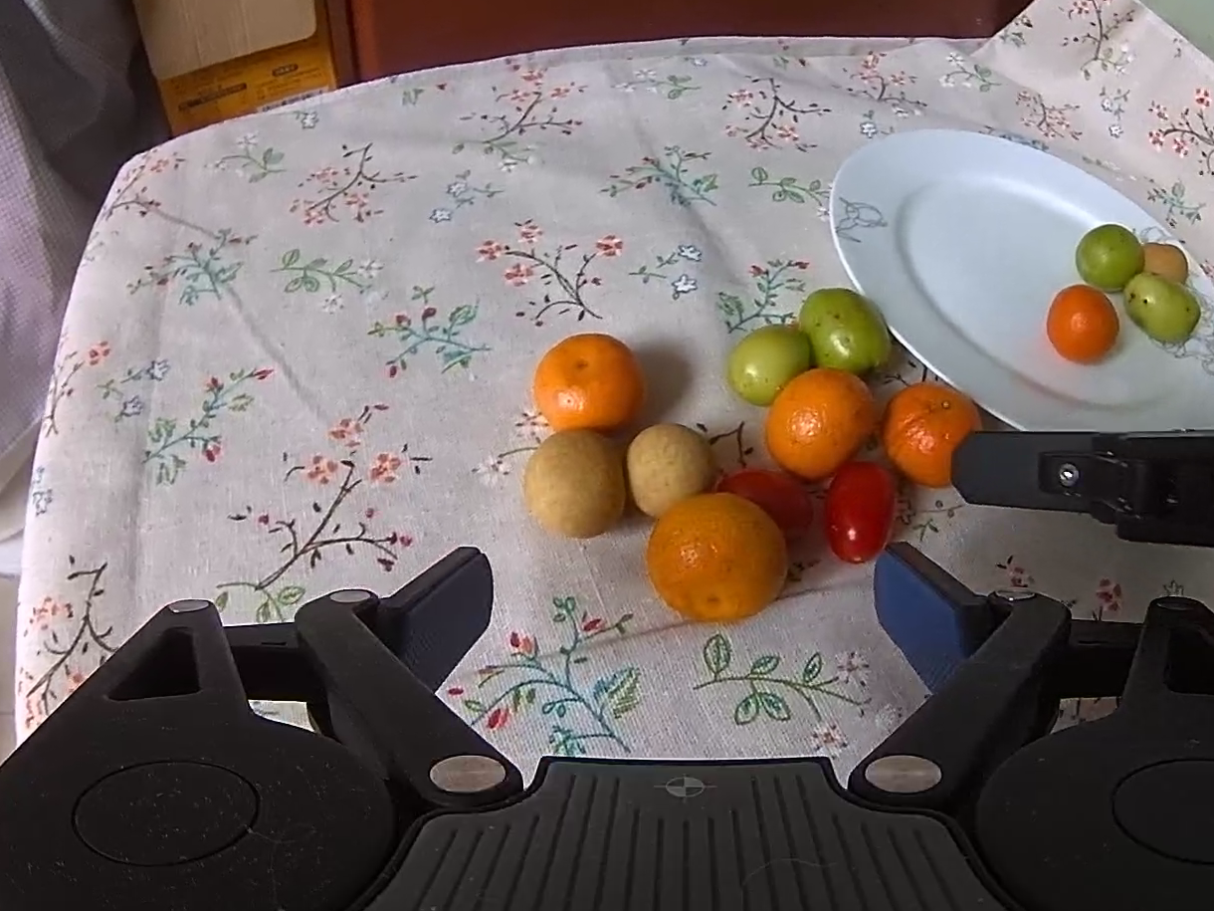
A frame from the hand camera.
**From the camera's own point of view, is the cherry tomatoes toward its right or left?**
right

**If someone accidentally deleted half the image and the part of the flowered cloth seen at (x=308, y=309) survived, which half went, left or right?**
right

